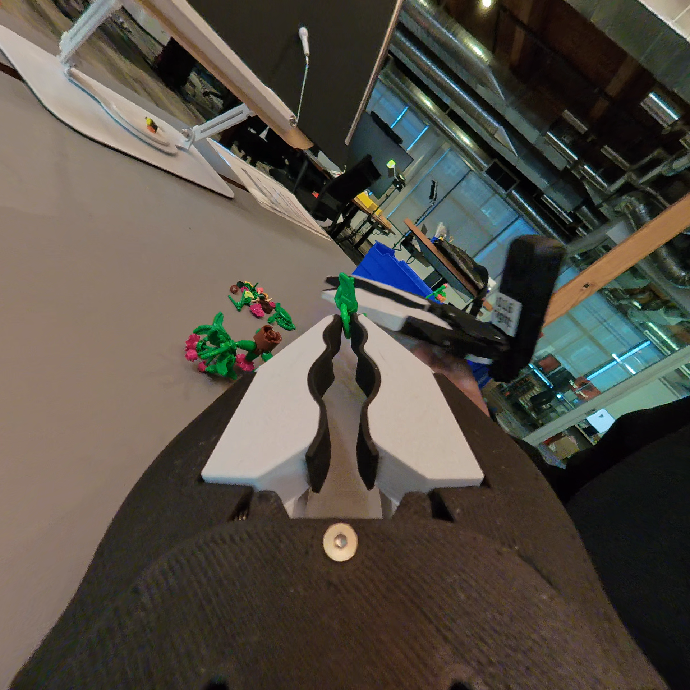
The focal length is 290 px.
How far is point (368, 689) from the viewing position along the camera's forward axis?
36mm

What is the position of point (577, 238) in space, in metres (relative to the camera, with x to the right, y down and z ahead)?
(3.963, -1.811, 4.938)

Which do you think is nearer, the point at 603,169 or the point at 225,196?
the point at 225,196

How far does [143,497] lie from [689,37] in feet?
10.307

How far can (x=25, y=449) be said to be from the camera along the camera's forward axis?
4.22 inches

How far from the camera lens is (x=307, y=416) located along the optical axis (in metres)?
0.079

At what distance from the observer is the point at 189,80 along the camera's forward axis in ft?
13.725

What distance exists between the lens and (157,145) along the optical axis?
0.358 m

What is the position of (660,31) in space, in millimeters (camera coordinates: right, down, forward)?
(1895, -1882, 1738)

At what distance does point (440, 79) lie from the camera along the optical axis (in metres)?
4.580

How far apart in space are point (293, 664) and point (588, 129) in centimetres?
514.0

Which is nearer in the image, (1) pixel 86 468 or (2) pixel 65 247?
(1) pixel 86 468

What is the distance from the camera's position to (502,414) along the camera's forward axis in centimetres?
469.6

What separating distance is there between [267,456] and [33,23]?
3681 millimetres

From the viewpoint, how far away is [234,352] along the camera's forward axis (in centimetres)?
19.3

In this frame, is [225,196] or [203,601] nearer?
[203,601]

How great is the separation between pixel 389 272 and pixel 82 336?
46.6cm

